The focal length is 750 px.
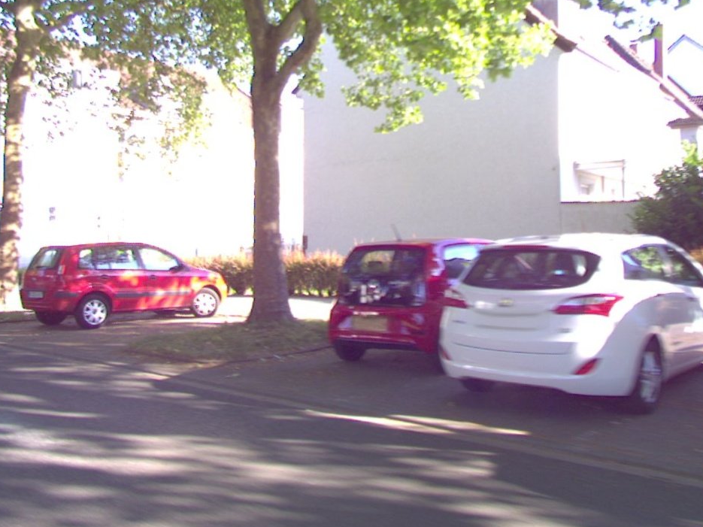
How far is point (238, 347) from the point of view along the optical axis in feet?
31.0

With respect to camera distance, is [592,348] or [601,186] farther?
[601,186]

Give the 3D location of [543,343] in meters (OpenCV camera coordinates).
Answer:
(1.50, 0.61, 5.84)

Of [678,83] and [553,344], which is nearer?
[553,344]

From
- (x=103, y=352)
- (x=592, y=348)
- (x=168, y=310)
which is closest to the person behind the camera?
(x=592, y=348)

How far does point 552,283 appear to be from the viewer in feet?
21.9

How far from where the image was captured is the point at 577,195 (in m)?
22.6

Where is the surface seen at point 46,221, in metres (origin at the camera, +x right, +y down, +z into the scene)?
(-14.15, -1.93, 35.20)

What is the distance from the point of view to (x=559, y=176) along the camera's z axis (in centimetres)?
2166

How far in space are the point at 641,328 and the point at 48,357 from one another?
7.85m

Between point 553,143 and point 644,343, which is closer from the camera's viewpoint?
point 644,343

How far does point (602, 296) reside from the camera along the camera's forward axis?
19.4 feet

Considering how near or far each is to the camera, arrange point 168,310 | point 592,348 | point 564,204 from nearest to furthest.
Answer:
1. point 592,348
2. point 168,310
3. point 564,204

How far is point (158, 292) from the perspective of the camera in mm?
14322

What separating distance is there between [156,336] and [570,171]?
1438cm

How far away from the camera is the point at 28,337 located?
40.9 ft

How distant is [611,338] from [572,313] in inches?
13.4

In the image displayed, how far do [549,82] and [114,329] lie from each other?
14421 millimetres

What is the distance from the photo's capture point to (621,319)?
19.1ft

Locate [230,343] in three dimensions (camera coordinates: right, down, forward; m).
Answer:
(-1.56, 0.99, 9.79)

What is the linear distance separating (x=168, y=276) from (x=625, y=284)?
10.2 meters

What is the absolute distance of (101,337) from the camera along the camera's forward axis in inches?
481

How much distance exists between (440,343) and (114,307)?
28.2 feet
